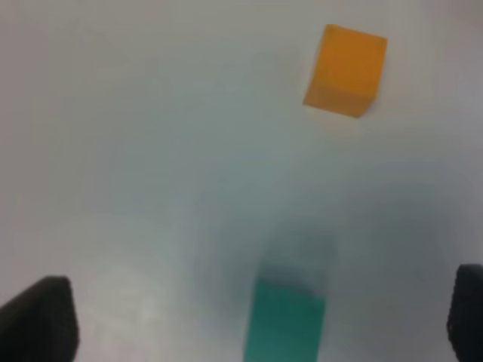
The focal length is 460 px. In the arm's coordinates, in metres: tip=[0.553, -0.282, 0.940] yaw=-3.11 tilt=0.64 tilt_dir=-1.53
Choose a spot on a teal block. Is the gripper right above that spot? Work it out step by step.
Teal block: pixel (287, 320)
Spot straight below the gripper: (239, 295)
Error right in the image ~ 0.026 m
Error up in the image ~ -0.014 m
Image right, in the arm's axes = (cos(yaw), sin(yaw)) = (cos(-3.11), sin(-3.11)) = (-1.000, -0.032)
Image up, in the arm's axes = (-sin(yaw), cos(yaw)) = (0.032, -1.000)
Move = error right * image right + error up * image up = 0.026 * (-1.000, -0.032) + (-0.014) * (0.032, -1.000) = (-0.026, 0.013) m
Target = tip + move = (0.553, -0.282) + (-0.026, 0.013) = (0.527, -0.269) m
Distance to move = sqrt((-0.026)**2 + 0.013**2) = 0.029 m
Lined up (within 0.02 m)? 0.029 >= 0.02, so no
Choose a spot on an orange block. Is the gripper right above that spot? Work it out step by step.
Orange block: pixel (347, 69)
Spot straight below the gripper: (239, 295)
Error right in the image ~ 0.066 m
Error up in the image ~ 0.134 m
Image right, in the arm's axes = (cos(yaw), sin(yaw)) = (cos(-3.11), sin(-3.11)) = (-1.000, -0.032)
Image up, in the arm's axes = (-sin(yaw), cos(yaw)) = (0.032, -1.000)
Move = error right * image right + error up * image up = 0.066 * (-1.000, -0.032) + 0.134 * (0.032, -1.000) = (-0.062, -0.136) m
Target = tip + move = (0.553, -0.282) + (-0.062, -0.136) = (0.491, -0.418) m
Distance to move = sqrt((-0.062)**2 + (-0.136)**2) = 0.149 m
Lined up (within 0.02 m)? 0.149 >= 0.02, so no
